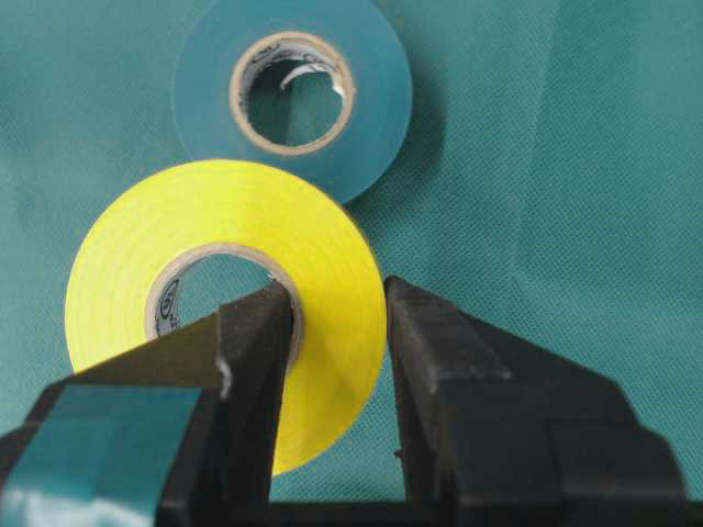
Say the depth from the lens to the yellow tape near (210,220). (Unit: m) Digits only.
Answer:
0.140
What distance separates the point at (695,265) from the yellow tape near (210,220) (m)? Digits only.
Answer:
0.167
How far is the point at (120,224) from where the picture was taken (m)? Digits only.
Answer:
0.140
